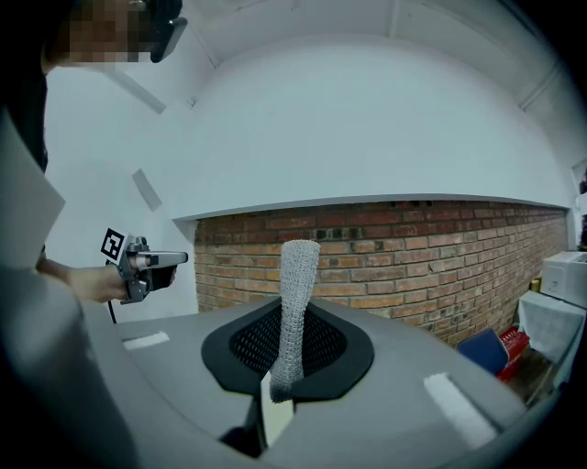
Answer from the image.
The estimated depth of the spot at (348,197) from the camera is 43 centimeters.
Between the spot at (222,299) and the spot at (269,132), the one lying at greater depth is the spot at (222,299).
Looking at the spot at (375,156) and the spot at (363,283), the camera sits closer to the spot at (375,156).
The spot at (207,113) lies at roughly 63 centimeters from the camera.
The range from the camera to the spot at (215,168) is 55 centimeters.
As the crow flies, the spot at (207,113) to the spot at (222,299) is 114 centimeters.
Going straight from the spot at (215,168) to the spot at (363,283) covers 82 centimeters.
